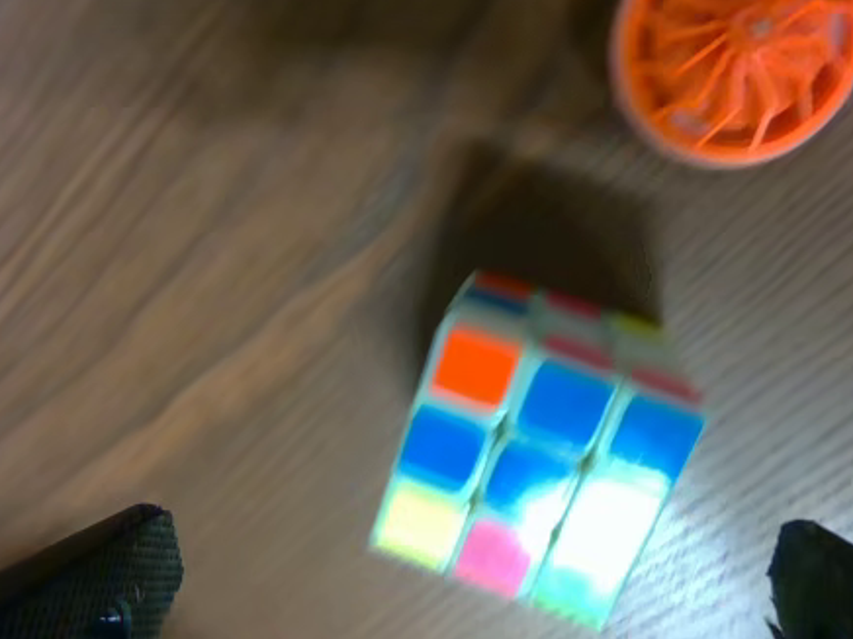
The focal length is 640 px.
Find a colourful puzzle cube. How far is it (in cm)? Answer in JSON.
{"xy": [556, 419], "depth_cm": 12.7}
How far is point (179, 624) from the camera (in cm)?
23.1
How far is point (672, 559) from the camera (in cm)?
19.3
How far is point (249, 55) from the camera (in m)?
0.171
